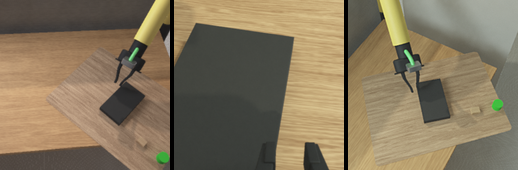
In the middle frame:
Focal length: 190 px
- How far left/right must the TCP travel to sit in line with the box at <217, 109>?
- left: 6.3 cm
- Question for the scene: gripper goes 10 cm ahead in its facing direction — is the box at <217, 109> still beyond it? Write 1 for yes and 0 for no.
- 0
